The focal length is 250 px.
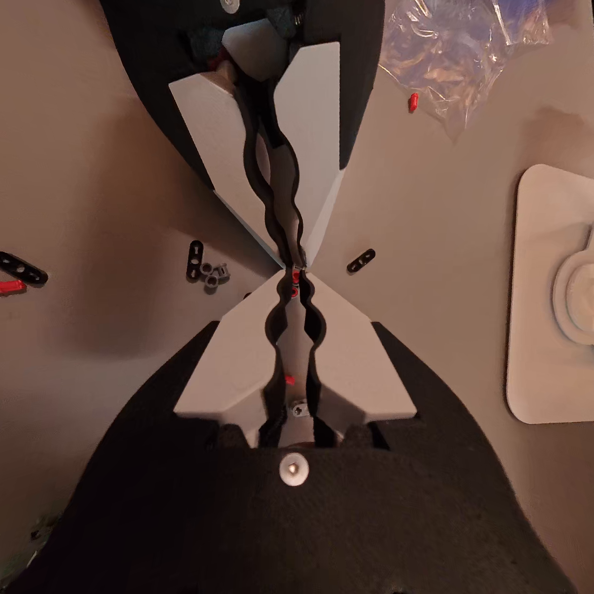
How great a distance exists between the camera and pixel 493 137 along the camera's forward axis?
212 millimetres

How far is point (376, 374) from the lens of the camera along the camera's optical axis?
2.91 inches

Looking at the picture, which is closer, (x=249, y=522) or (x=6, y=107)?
(x=249, y=522)

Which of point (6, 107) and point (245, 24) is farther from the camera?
point (6, 107)

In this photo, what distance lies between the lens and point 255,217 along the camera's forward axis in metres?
0.128

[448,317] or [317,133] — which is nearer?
[317,133]

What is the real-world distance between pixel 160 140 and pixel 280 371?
0.155 m

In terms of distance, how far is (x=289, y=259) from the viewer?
154mm

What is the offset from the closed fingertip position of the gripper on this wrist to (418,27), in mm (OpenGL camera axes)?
(93, 193, -40)

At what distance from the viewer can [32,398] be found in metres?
0.130

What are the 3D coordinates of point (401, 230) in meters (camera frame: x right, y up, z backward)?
(0.079, 0.051, -0.189)

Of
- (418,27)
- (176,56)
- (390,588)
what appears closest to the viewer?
(390,588)

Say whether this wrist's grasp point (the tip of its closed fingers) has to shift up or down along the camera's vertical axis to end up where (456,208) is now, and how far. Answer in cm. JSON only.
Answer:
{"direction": "up", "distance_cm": 5.6}

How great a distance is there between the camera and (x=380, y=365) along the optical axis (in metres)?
0.077

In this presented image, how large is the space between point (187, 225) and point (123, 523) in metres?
0.141

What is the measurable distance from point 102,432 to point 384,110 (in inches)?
10.99

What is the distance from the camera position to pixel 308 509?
0.044 meters

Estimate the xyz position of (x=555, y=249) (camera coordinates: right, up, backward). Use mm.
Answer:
(232, 43, -224)

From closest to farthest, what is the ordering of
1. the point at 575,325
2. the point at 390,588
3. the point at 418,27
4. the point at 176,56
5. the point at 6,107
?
the point at 390,588
the point at 176,56
the point at 6,107
the point at 418,27
the point at 575,325

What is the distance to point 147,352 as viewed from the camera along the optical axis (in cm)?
14.4

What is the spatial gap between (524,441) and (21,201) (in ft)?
1.290

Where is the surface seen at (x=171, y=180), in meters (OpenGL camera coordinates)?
(-0.075, 0.070, -0.149)

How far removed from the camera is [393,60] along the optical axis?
18.7 cm

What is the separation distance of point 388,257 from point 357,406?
0.143 metres

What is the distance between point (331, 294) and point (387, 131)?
154 mm

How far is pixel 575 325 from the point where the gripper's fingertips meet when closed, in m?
0.261

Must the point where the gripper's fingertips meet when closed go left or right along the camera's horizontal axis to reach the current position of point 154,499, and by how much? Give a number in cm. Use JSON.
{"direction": "left", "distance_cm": 2.6}
